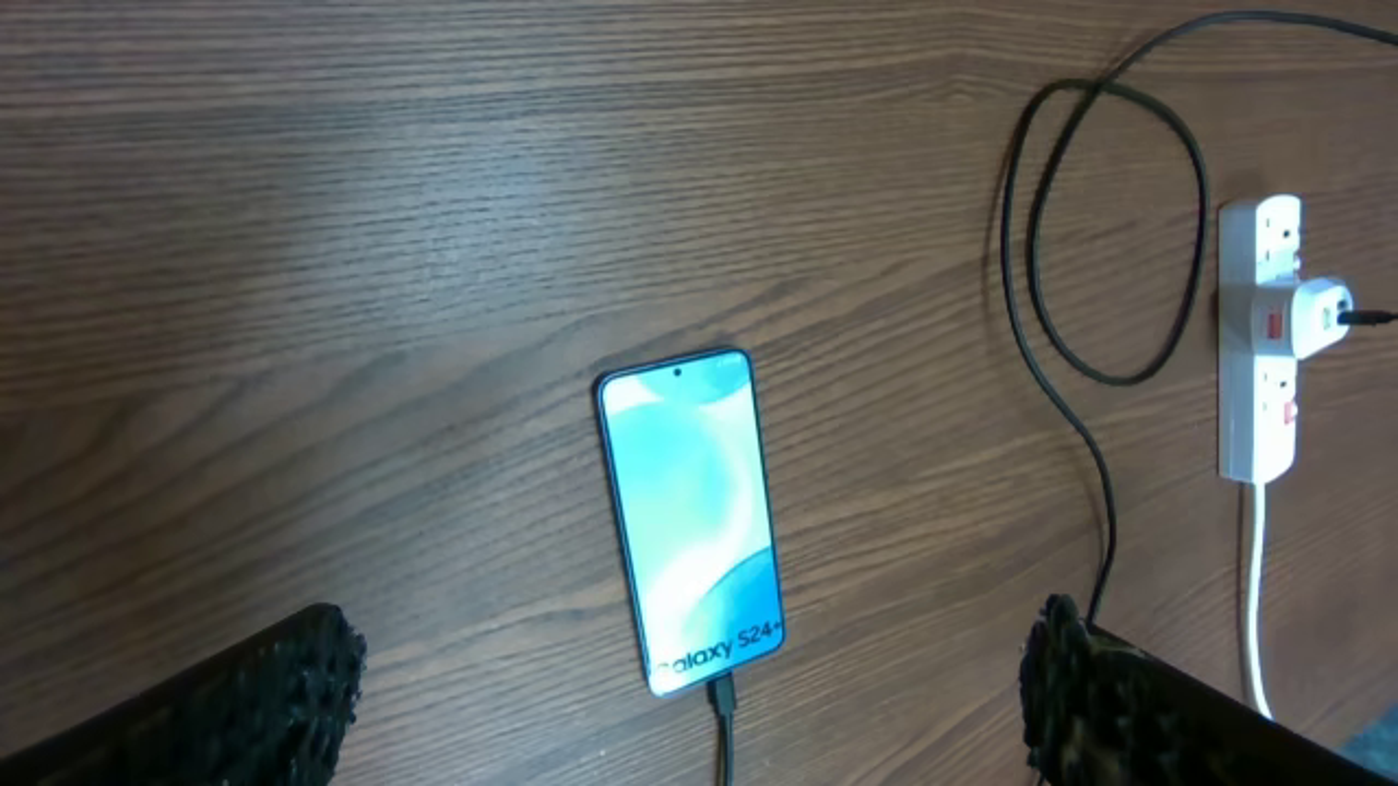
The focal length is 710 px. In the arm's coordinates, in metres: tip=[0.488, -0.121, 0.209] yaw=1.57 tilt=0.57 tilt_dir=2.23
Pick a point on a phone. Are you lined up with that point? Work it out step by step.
Phone: at (678, 405)
Going straight down, the gripper lands at: (458, 418)
Offset right in the picture ≈ 0.093 m
Offset up in the picture ≈ 0.002 m
Picture right, in the arm's axes = (cos(yaw), sin(yaw)) = (cos(1.57), sin(1.57)) = (0.001, 1.000)
Picture up, in the arm's axes = (-sin(yaw), cos(yaw)) = (-1.000, 0.001)
Move = offset right * picture right + offset up * picture up = 0.093 * (0.001, 1.000) + 0.002 * (-1.000, 0.001) = (-0.002, 0.093) m
Goal = tip + move = (0.488, -0.121) + (-0.002, 0.093) = (0.486, -0.028) m
Length of the move = sqrt((-0.002)^2 + 0.093^2) = 0.093 m
Lined up (within 0.02 m)? 0.093 >= 0.02, so no
